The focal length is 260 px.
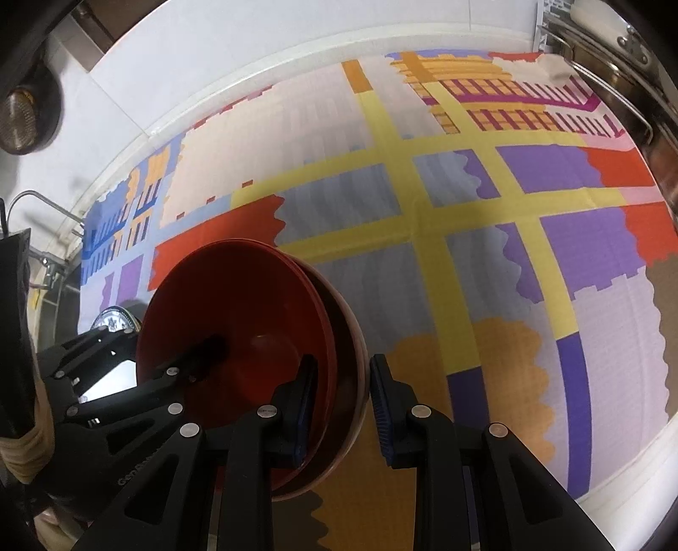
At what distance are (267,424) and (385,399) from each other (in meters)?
0.041

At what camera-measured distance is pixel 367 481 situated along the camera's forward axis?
131mm

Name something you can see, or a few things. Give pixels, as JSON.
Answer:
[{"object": "hanging strainer", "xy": [21, 123]}, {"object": "tap", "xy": [48, 198]}]

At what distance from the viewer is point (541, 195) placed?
157 millimetres

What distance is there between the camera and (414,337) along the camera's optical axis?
153 millimetres

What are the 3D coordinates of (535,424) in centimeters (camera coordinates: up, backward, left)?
(-8.4, -11.6, -12.2)

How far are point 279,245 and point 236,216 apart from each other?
62 mm

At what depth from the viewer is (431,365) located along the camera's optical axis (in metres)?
0.145

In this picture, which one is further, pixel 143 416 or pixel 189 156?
pixel 189 156

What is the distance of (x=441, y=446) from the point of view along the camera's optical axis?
6.0 cm

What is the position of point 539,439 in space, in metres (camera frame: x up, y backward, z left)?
(-0.094, -0.111, -0.126)

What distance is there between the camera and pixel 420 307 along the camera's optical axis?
0.157 meters

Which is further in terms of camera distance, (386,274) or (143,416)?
(386,274)

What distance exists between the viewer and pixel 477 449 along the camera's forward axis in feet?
0.203

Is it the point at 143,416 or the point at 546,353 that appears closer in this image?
the point at 143,416

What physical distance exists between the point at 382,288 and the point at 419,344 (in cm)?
4.3

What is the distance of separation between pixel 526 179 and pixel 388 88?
0.186 metres

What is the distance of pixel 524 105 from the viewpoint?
0.617 ft
